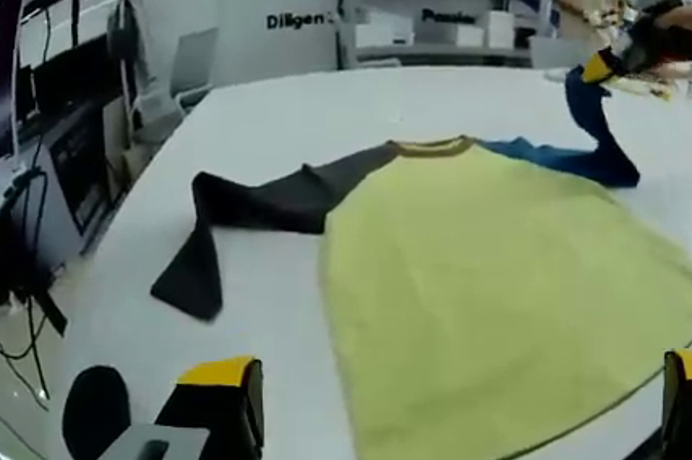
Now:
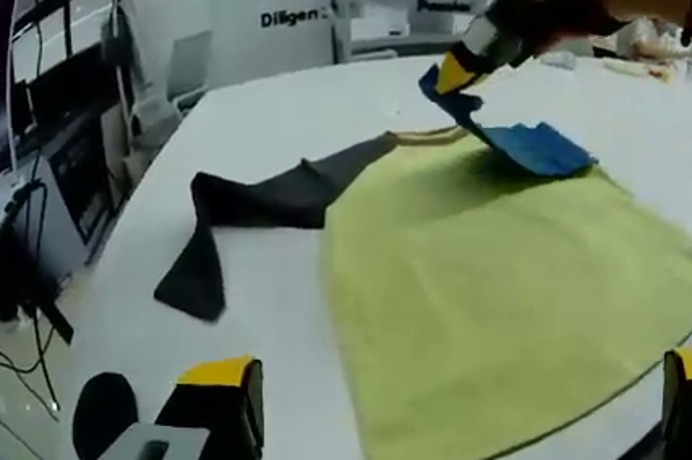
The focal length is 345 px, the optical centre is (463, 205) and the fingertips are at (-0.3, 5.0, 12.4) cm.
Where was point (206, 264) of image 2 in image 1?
[204, 263]
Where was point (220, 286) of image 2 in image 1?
[218, 285]
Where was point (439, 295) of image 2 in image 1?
[439, 303]
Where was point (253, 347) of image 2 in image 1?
[249, 347]
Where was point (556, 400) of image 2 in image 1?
[552, 410]
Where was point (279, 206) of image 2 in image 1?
[280, 210]
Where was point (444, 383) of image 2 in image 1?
[442, 389]
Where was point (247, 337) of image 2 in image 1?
[242, 337]
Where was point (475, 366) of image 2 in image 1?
[473, 374]
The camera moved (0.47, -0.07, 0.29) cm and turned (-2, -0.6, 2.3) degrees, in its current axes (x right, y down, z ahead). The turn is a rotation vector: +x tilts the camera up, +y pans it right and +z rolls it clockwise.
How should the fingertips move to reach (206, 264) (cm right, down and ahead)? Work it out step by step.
Match in image 1: (204, 263)
Lens distortion: too large to triangulate
Depth by eye ~ 24.3 cm
Right of the camera ~ -23.1 cm
Down from the camera ~ 5.3 cm
Offset = (right, down, depth) - fingertips = (-23.1, 5.3, 24.3) - (-0.3, 5.0, 12.4) = (-22.8, 0.3, 11.9) cm
Would the fingertips close on that exact spot? no
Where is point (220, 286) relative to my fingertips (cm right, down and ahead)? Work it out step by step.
Match in image 1: (218, 285)
Lens distortion: too large to triangulate
Depth by eye ~ 23.3 cm
Right of the camera ~ -20.5 cm
Down from the camera ~ 6.8 cm
Offset = (right, down, depth) - fingertips = (-20.5, 6.8, 23.3) - (-0.3, 5.0, 12.4) = (-20.2, 1.8, 10.9) cm
Would the fingertips close on that exact spot? no
